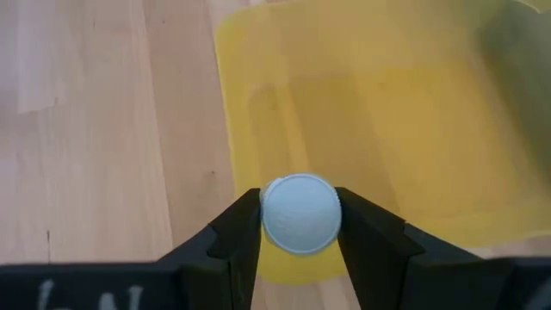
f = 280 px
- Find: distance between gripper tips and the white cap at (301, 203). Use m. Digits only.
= 0.013
